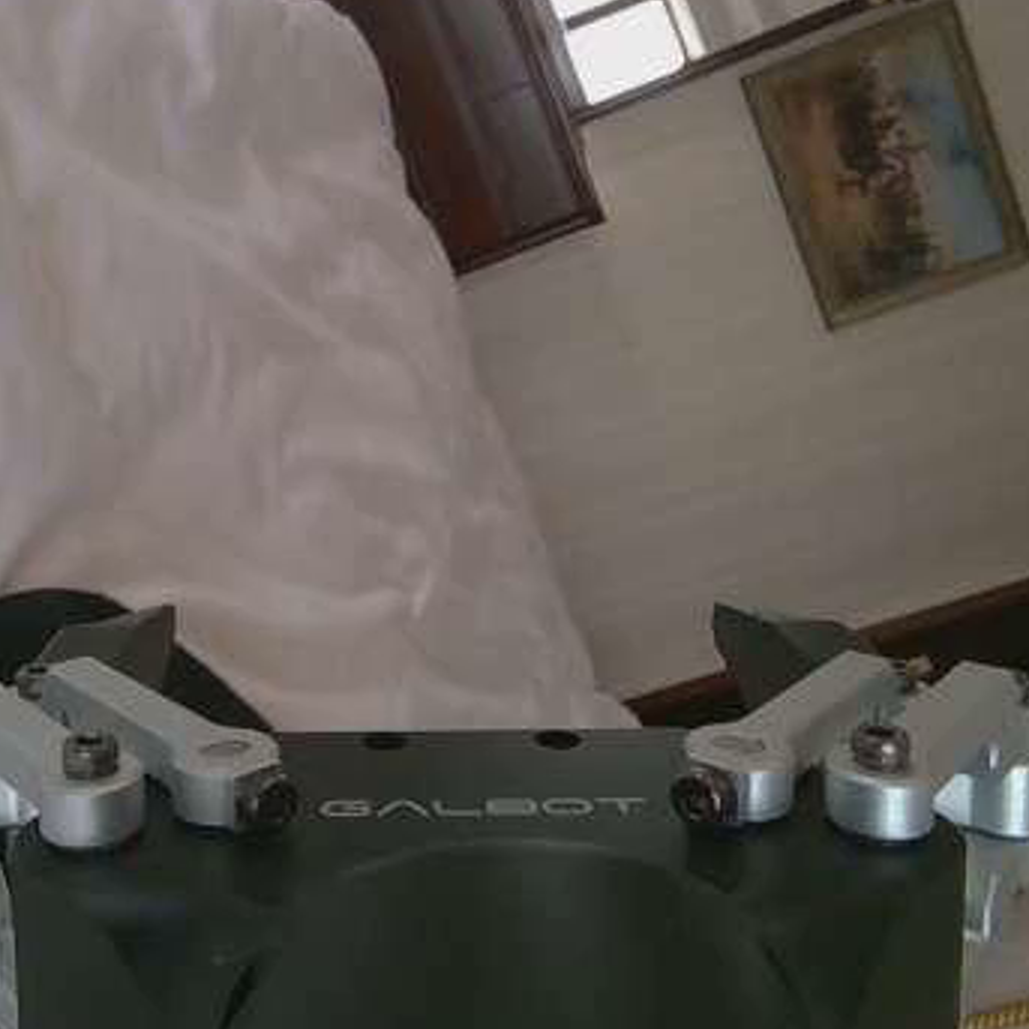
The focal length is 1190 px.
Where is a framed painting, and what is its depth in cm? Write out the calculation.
Location: (874, 118)
Edge pixels: (845, 33), (932, 295)
Size in pixels = √((932 − 845)² + (295 − 33)²) = 276 px
Real size ≈ 78.7 cm
Depth = focal length × real size ÷ size in pixels = 1190 × 78.7 ÷ 276 = 339.3 cm
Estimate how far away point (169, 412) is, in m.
0.530
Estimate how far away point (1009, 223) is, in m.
3.314
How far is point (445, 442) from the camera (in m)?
1.096
